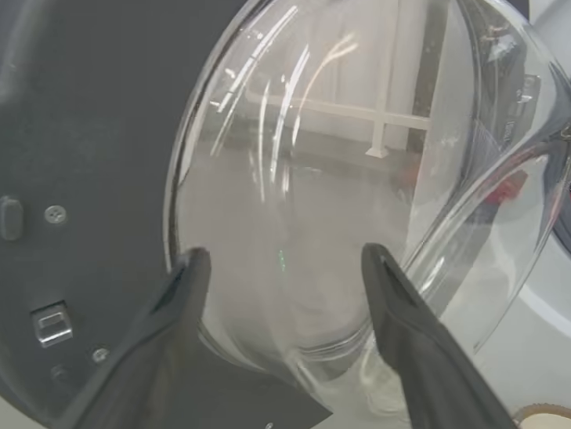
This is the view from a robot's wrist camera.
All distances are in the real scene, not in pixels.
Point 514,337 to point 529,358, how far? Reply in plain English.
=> That's roughly 37 millimeters.
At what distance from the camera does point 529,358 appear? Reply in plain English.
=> The camera is 519 millimeters from point 529,358.
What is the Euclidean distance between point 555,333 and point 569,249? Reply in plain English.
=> It comes to 122 millimeters.
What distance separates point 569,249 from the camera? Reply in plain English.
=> It's 447 millimeters away.
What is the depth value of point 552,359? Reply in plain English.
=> Its depth is about 498 millimeters.
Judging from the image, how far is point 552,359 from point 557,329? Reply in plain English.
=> Around 49 millimeters, point to point.
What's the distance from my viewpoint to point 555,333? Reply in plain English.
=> It's 485 millimeters away.
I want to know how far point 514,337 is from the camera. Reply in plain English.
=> It's roughly 524 millimeters from the lens.
